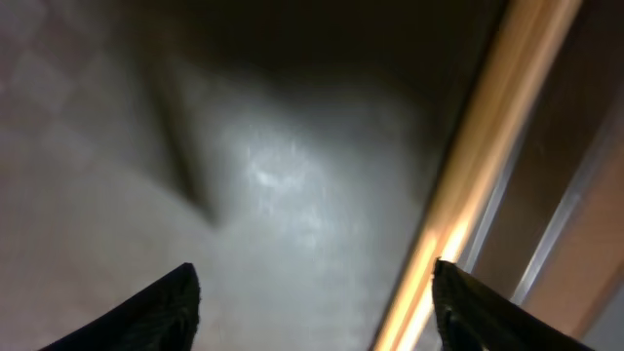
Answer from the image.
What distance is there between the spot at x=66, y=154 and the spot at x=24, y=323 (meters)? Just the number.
0.095
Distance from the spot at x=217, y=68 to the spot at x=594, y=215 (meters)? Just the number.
0.145
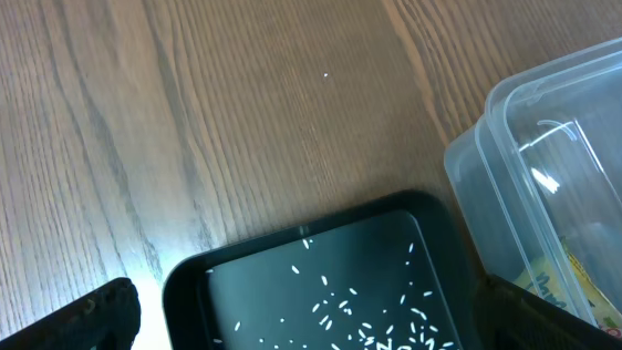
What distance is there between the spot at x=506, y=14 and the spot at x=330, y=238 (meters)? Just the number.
0.236
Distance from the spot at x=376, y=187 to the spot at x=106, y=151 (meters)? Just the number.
0.210
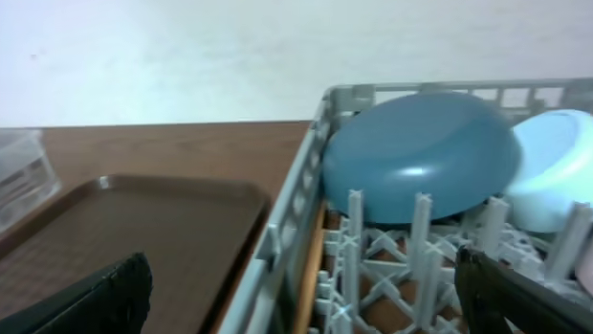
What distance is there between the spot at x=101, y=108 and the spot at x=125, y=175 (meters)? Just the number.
0.322
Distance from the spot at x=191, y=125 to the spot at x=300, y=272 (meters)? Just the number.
0.494
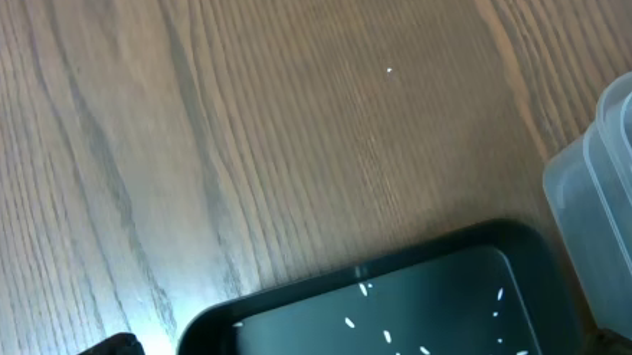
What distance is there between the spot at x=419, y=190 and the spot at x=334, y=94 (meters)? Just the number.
0.078
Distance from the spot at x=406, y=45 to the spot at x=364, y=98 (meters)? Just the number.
0.044
